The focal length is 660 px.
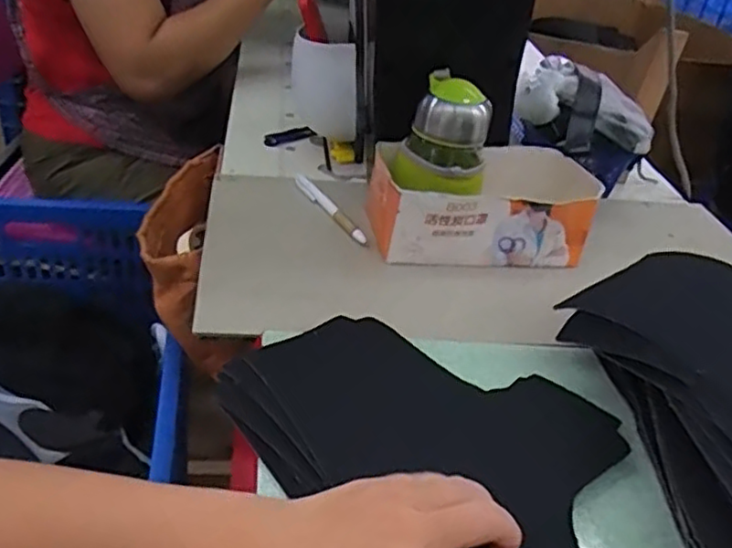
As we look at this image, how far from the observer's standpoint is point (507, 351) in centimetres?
50.0

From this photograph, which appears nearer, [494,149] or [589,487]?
[589,487]

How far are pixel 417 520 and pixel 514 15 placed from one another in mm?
428

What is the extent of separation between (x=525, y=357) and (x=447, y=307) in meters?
0.125

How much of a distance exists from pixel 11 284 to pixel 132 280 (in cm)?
16.7

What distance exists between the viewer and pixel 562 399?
0.462 meters

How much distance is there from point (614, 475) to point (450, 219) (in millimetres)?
237

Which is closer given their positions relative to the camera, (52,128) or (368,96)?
(368,96)

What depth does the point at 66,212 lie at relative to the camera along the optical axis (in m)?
0.896

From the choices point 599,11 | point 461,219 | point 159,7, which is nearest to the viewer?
point 461,219

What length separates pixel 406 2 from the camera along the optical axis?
571 millimetres

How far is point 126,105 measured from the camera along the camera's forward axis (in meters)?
0.924

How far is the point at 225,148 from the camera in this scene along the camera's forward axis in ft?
2.361

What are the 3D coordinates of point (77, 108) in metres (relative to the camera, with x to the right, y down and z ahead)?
(-0.407, -0.234, 0.925)

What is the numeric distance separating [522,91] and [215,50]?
0.403 meters

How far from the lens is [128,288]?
39.38 inches

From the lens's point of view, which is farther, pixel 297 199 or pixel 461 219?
pixel 297 199

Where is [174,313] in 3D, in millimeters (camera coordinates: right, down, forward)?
(-182, 38, 623)

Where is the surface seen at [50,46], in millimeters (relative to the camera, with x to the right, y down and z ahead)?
(-422, -305, 877)

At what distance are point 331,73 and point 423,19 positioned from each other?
0.165 meters

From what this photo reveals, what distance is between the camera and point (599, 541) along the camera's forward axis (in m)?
0.373

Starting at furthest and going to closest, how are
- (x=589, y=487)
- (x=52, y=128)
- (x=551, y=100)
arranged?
(x=52, y=128) > (x=551, y=100) > (x=589, y=487)

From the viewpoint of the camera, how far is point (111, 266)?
3.212 feet
